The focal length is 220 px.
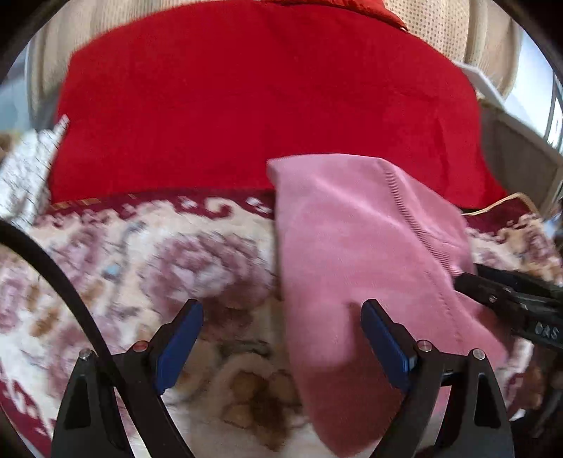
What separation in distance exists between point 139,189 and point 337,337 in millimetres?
405

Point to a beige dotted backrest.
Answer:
(439, 25)

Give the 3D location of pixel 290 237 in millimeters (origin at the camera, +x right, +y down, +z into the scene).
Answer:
(8, -3, 181)

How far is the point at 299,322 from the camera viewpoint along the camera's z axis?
0.136 m

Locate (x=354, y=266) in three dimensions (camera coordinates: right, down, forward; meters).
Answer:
(0.052, 0.017, 0.146)

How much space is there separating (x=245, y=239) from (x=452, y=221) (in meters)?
0.227

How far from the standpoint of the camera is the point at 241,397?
13.0 cm

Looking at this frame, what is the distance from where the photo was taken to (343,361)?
0.343 feet

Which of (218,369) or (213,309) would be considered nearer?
(218,369)

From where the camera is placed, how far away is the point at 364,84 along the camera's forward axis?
353 millimetres

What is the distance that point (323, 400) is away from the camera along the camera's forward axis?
0.315 feet

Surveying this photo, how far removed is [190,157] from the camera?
13.68 inches

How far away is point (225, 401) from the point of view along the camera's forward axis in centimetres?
12.5

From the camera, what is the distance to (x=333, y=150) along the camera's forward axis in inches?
14.85

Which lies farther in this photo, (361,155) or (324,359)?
(361,155)

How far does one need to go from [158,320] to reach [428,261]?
0.733 ft

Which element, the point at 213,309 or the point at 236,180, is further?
the point at 236,180

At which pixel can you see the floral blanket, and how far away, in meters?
[140,254], 0.200 meters

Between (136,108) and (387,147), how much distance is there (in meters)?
0.532
